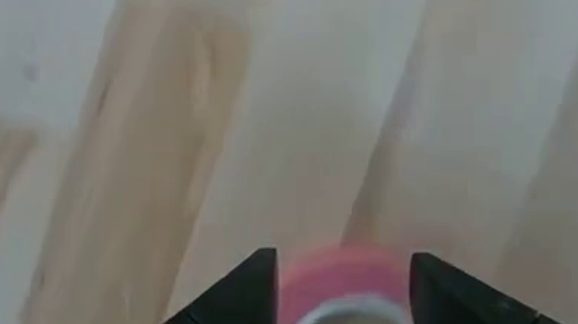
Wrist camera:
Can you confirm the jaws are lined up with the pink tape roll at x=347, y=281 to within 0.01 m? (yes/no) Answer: No
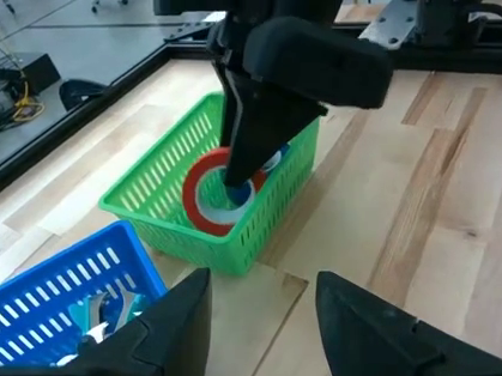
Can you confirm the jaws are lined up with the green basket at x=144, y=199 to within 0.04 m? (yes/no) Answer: No
